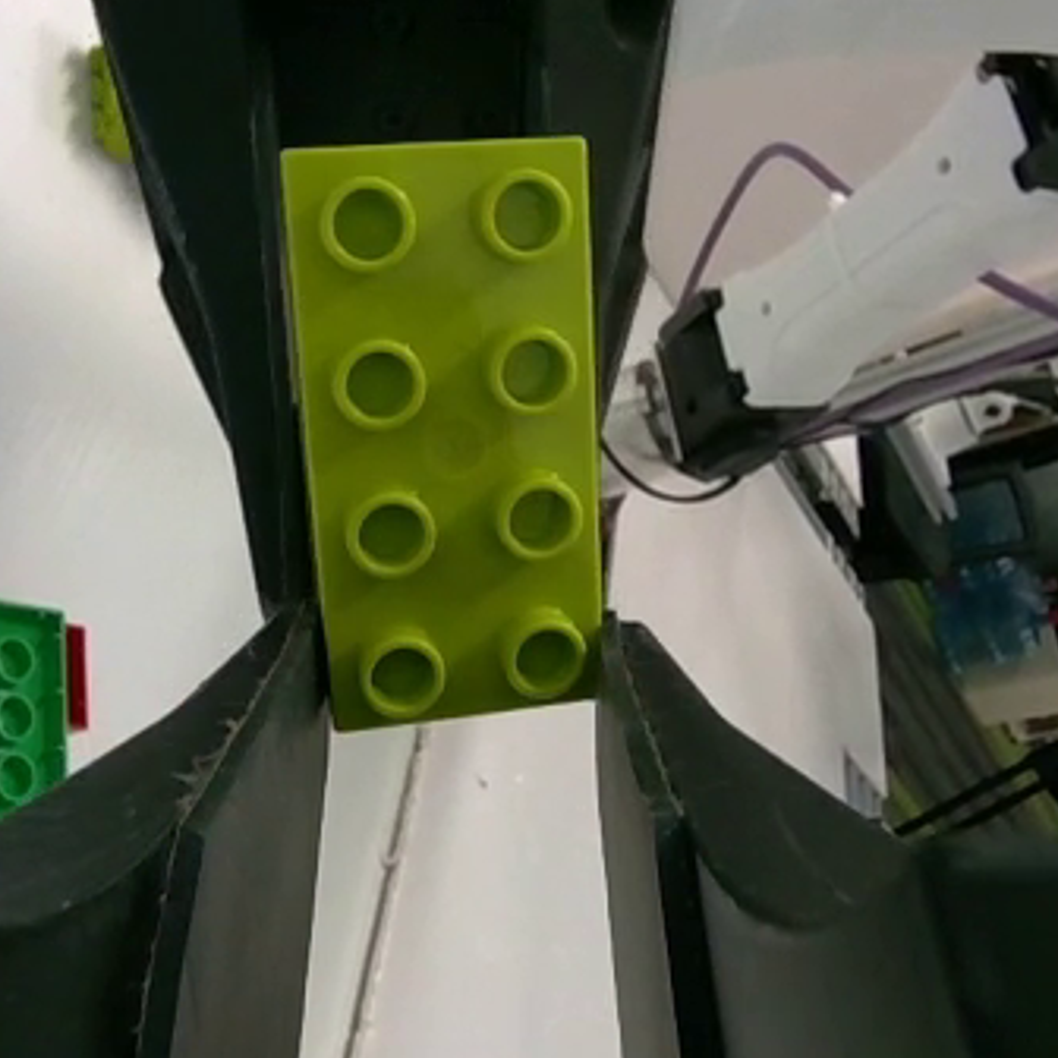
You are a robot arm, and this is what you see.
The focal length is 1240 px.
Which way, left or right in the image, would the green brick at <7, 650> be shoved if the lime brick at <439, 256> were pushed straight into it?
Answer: left
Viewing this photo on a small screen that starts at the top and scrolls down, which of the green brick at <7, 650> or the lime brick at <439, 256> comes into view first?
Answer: the lime brick
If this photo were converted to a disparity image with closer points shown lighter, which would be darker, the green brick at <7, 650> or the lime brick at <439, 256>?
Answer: the green brick
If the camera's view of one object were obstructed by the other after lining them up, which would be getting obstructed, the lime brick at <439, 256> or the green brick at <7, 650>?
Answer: the green brick
